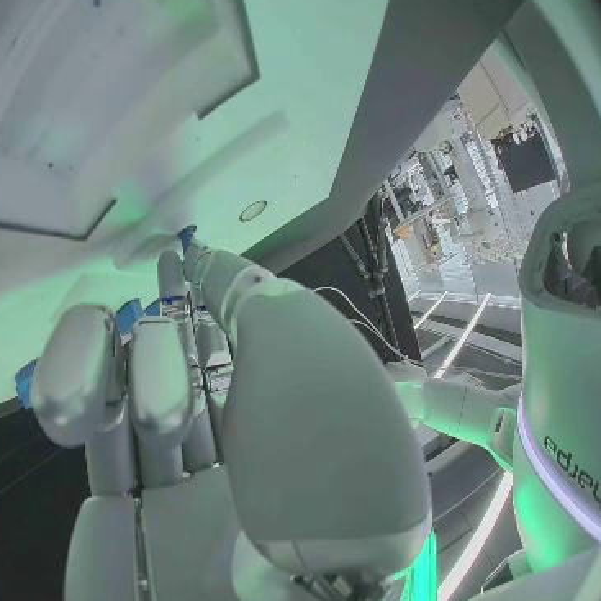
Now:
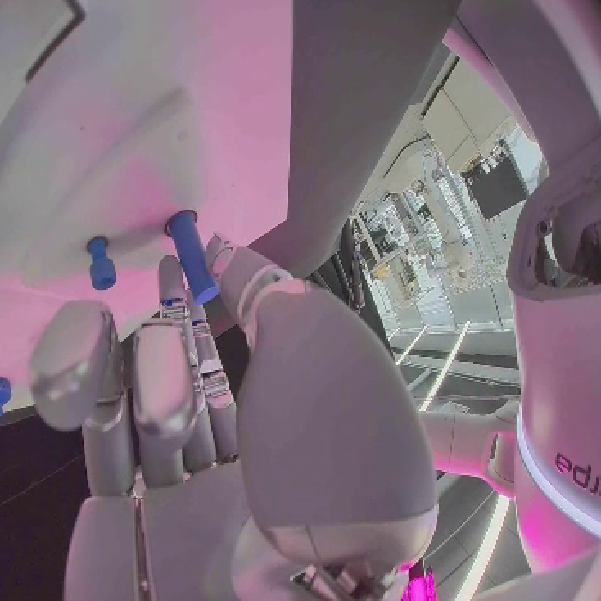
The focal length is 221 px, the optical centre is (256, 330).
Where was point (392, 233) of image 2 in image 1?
[416, 192]
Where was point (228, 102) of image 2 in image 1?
[310, 120]
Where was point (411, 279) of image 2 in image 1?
[434, 242]
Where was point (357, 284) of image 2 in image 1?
[382, 248]
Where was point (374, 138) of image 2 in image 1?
[413, 130]
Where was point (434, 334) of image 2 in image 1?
[454, 302]
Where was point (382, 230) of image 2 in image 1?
[406, 188]
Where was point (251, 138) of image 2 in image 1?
[319, 143]
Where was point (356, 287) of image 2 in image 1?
[381, 252]
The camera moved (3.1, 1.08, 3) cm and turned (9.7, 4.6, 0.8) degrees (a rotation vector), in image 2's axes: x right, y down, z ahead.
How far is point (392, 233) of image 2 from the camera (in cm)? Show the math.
Match in image 1: (416, 192)
Lens distortion: too large to triangulate
Depth ≈ 293.4 cm
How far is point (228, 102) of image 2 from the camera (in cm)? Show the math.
Match in image 1: (310, 120)
Lens distortion: too large to triangulate
Depth ≈ 7.8 cm
